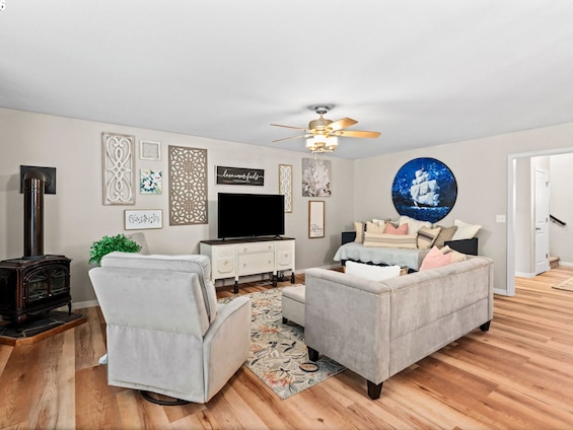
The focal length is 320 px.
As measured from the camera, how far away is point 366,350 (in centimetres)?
211

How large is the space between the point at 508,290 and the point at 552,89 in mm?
3006

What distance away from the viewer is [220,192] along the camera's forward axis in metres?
5.23

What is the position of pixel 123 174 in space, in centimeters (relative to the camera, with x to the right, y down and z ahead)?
(-226, -56, 435)

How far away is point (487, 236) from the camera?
505cm

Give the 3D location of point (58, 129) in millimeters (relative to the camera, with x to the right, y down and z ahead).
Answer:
(-2839, -1066, 3898)

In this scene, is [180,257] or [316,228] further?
[316,228]

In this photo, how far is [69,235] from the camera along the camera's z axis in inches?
157

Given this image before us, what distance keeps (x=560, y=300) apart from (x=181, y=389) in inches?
200

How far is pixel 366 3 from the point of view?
5.81 feet

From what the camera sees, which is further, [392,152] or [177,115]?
[392,152]

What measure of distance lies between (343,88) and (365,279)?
1815mm

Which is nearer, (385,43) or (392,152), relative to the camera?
(385,43)

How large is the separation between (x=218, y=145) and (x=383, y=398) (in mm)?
4259

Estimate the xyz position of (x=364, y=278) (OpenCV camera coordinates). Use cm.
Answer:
(56, 46, 227)

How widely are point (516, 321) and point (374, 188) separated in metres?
3.66

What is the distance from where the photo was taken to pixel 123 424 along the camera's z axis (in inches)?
73.9

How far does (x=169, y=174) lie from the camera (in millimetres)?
4727

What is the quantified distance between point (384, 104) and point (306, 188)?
300cm

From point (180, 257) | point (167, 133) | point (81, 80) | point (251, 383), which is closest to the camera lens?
point (180, 257)

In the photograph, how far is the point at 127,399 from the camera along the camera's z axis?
2.13 metres

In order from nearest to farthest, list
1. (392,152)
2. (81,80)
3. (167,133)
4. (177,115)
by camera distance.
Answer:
(81,80) < (177,115) < (167,133) < (392,152)

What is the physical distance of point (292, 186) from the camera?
20.0 feet
